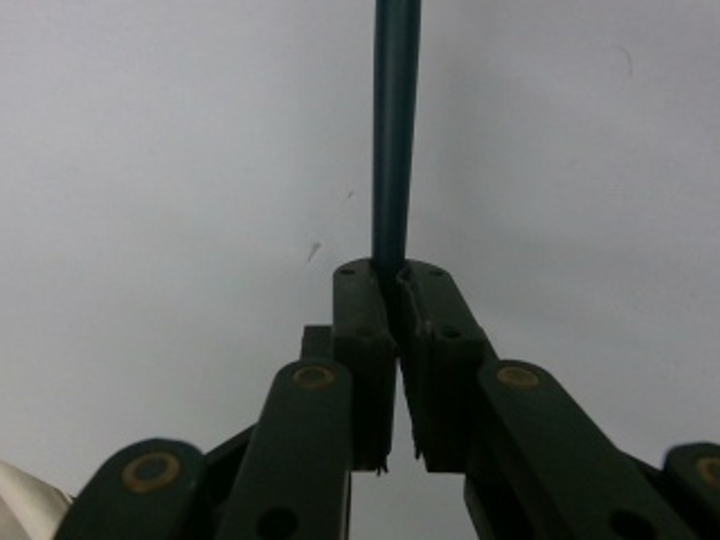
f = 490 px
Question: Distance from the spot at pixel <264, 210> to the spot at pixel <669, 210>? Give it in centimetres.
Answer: around 10.3cm

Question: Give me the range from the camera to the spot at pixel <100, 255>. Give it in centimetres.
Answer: around 14.1cm

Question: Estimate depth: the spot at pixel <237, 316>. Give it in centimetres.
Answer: around 14.1cm

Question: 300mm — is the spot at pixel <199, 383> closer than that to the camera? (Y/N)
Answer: Y

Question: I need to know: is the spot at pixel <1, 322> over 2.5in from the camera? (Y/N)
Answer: Y

